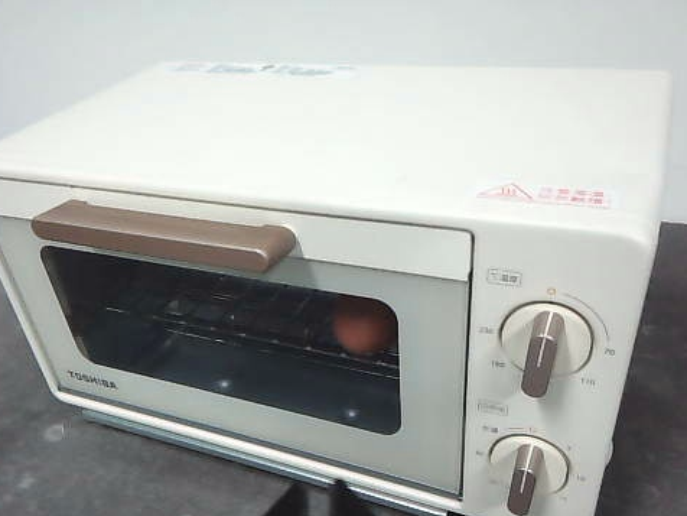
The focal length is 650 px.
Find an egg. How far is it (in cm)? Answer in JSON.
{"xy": [362, 321], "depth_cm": 33.5}
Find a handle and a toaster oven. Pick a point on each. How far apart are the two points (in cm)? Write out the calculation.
Handle: pixel (237, 246), depth ~ 28.2 cm
Toaster oven: pixel (368, 278), depth ~ 29.3 cm
Difference in the image plane ~ 5.9 cm
Depth difference = 29.3 - 28.2 = 1.1 cm
Straight-line distance = sqrt(difference in the image plane**2 + depth difference**2) = sqrt(5.9**2 + 1.1**2) = 6.0 cm
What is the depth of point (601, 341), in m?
0.261
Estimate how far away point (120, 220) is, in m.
0.314
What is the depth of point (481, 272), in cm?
26.6
